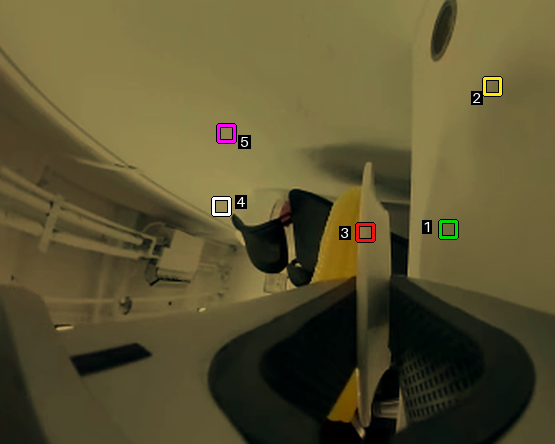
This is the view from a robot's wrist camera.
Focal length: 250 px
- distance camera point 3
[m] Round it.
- 0.11 m
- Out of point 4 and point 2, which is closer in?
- Point 2
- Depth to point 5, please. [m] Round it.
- 0.81 m
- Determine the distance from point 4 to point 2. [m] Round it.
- 2.06 m
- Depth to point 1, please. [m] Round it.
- 0.16 m
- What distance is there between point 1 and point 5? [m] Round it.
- 0.77 m
